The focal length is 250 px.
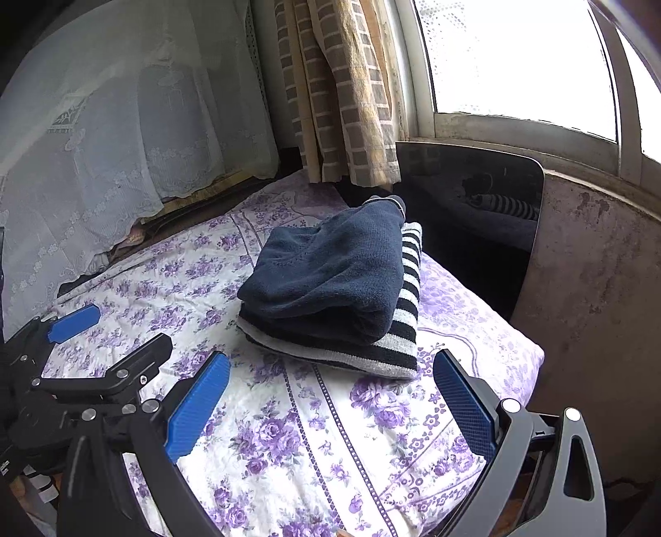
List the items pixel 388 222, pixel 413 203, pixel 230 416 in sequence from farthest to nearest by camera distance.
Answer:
pixel 413 203
pixel 388 222
pixel 230 416

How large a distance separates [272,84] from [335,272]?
854mm

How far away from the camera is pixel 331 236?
0.969 feet

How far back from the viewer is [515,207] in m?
0.407

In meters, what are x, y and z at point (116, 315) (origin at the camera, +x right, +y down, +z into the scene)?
(-0.489, 0.080, 0.417)

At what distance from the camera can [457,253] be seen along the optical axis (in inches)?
24.12

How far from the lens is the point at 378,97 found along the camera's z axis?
15.11 inches

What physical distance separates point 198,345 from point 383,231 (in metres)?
0.281

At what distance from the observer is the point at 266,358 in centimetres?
28.2

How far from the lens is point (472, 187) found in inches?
19.43

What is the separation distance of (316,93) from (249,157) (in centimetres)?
42.0

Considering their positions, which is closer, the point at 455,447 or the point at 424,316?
the point at 455,447

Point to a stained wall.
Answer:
[599,298]

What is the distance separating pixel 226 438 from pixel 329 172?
54.0cm

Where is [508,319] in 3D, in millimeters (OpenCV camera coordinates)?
(411, 92, 488)

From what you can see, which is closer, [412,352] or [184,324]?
[412,352]

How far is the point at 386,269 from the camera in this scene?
21.0cm

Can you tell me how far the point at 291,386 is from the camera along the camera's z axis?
0.241m
